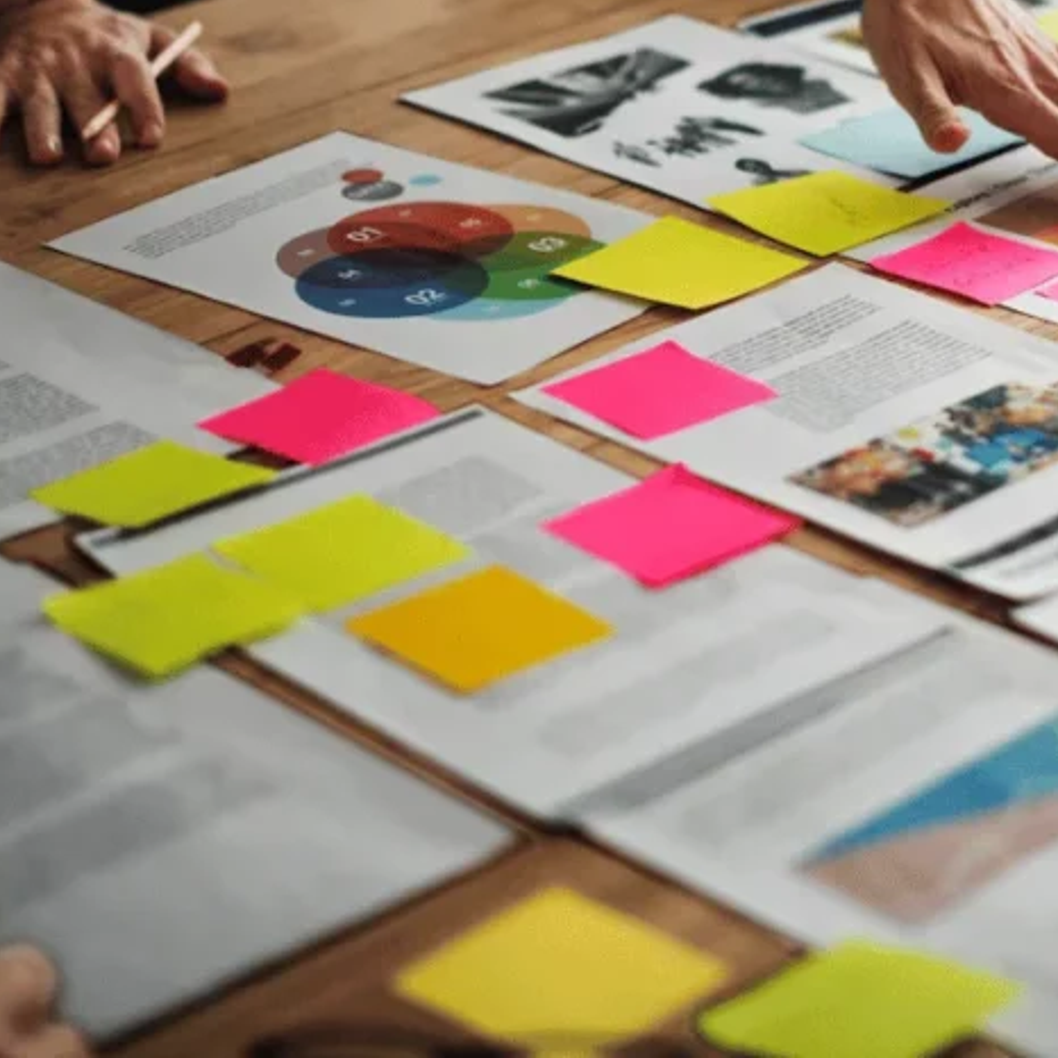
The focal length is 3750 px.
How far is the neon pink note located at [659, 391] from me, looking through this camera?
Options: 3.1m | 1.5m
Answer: 1.5m
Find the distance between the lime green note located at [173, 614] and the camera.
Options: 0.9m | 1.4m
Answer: 1.4m
